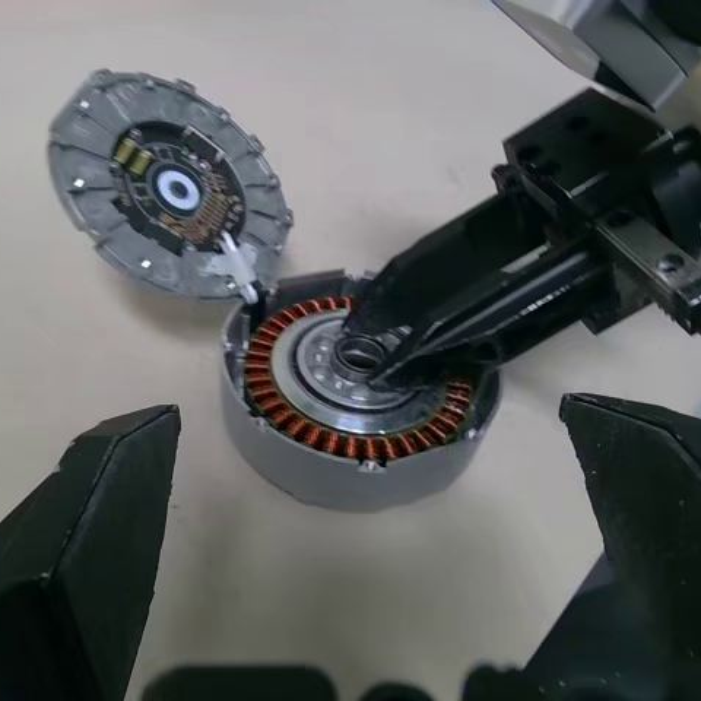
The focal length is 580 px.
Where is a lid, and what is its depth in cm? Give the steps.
Pixel: (174, 190)
Endpoints: (67, 104), (272, 273)
Size in pixels = sqrt((272 - 67)**2 + (273 - 104)**2) = 266 px
Physical size ~ 8.5 cm
Depth = focal length * physical size / size in pixels = 580 * 8.5 / 266 = 18.5 cm
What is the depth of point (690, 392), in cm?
22.9
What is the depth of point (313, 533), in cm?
16.6
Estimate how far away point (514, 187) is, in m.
0.17
